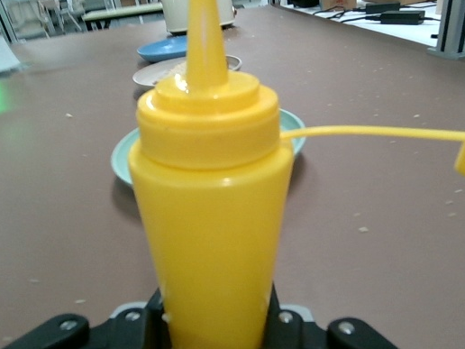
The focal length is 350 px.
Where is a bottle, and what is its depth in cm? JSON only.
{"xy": [211, 159], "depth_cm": 7.9}
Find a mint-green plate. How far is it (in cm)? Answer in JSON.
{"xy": [291, 121], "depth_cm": 38.9}
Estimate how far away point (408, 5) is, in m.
1.22
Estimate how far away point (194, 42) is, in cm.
7.7
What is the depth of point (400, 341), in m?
0.18
